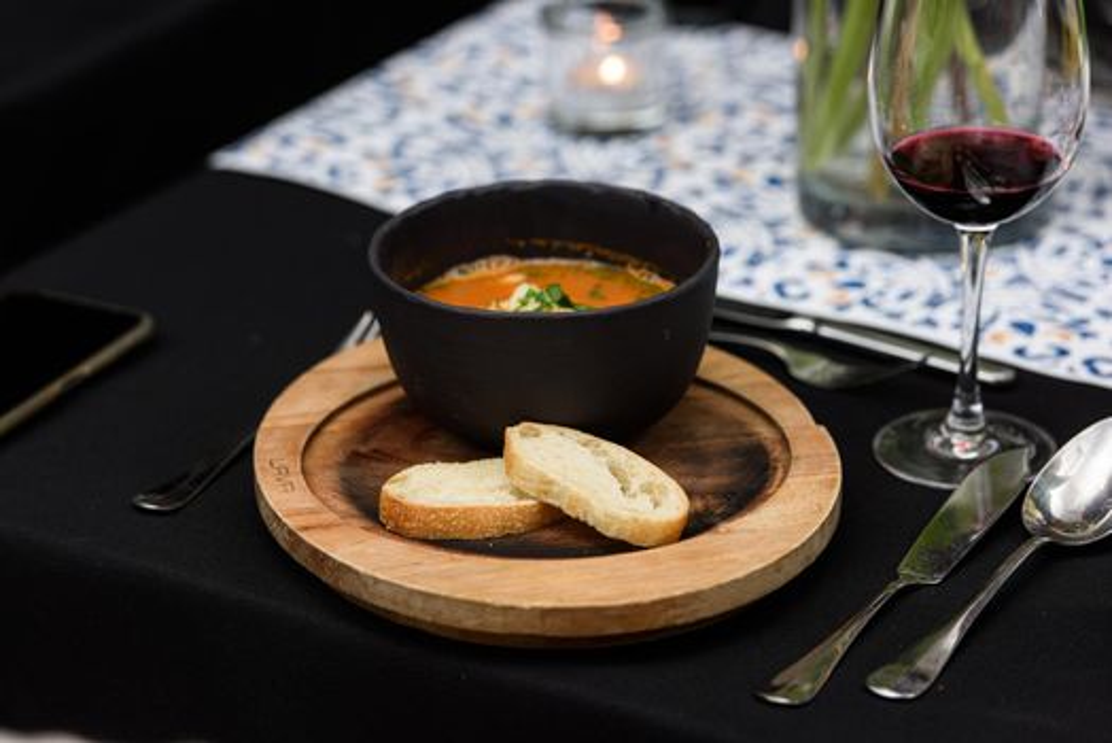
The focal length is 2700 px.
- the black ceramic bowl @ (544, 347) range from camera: 1.086 meters
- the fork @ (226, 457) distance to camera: 1.177 meters
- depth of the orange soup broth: 1.218 meters
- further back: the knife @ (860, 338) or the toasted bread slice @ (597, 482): The knife
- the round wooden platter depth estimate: 1.045 meters
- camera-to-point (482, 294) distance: 1.205 meters
